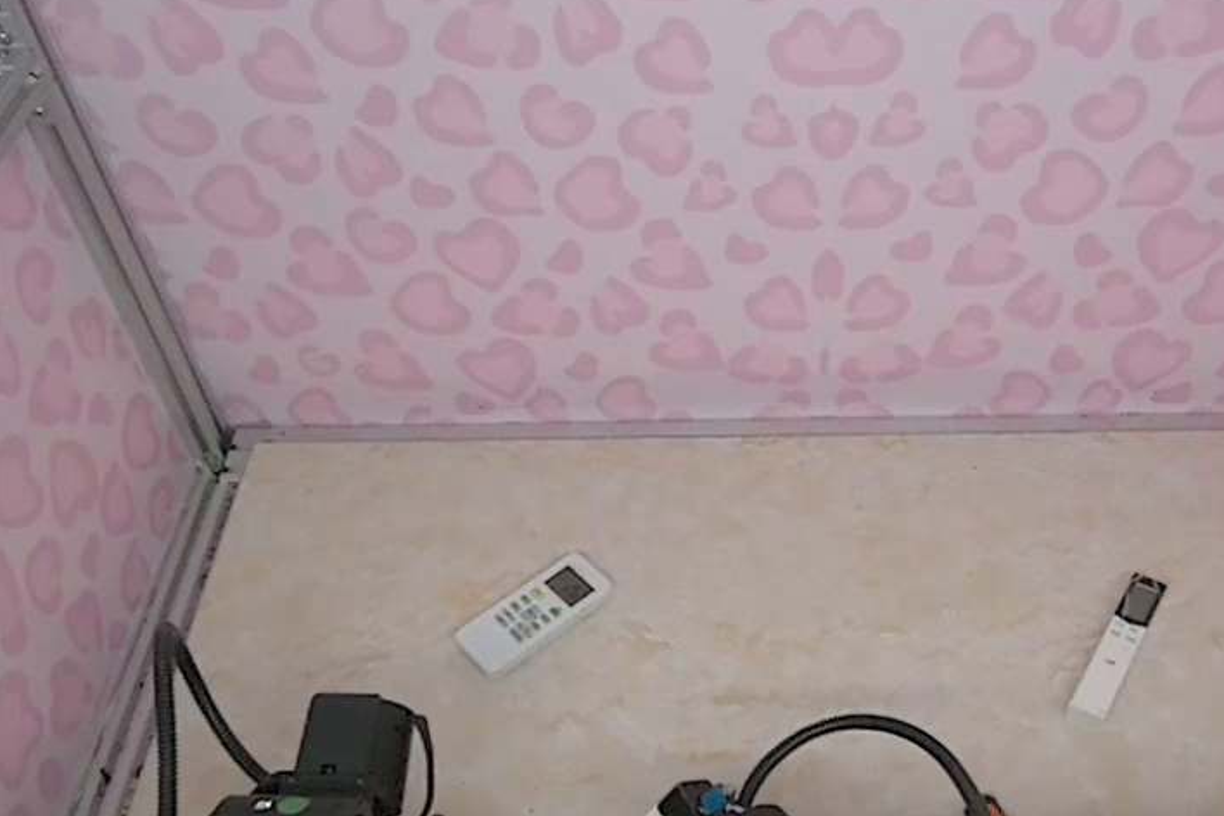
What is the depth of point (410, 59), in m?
0.978
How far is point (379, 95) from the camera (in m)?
0.997
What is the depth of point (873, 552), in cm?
113.9
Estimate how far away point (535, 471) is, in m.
1.204
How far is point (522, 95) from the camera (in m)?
1.004
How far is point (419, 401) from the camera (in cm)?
123.6
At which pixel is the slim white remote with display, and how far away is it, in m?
(1124, 631), 1.060 m
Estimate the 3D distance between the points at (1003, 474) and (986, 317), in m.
0.147
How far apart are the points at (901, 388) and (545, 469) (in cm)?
34.5
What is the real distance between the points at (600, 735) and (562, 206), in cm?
43.9
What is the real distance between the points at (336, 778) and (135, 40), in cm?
61.5
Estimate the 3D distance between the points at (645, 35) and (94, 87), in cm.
42.5
